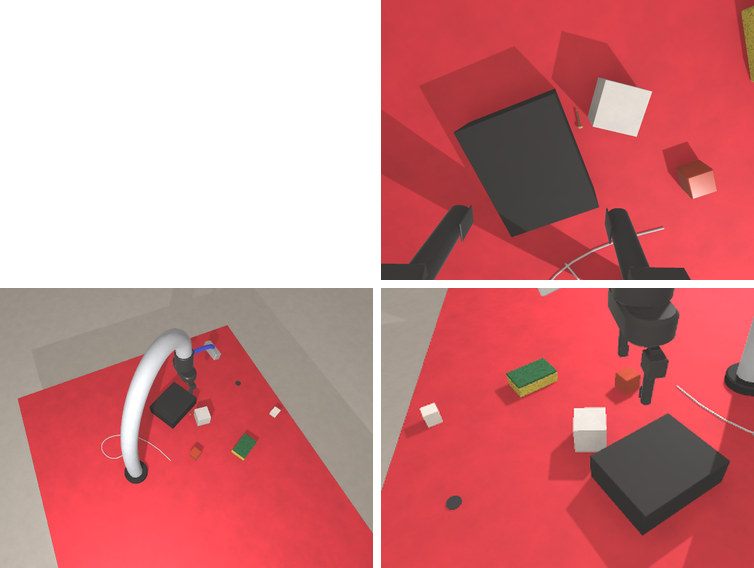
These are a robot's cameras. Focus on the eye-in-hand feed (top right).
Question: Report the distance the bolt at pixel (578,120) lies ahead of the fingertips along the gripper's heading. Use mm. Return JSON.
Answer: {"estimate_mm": 195}

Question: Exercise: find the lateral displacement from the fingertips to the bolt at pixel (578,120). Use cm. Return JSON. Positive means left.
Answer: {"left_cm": -3.5}

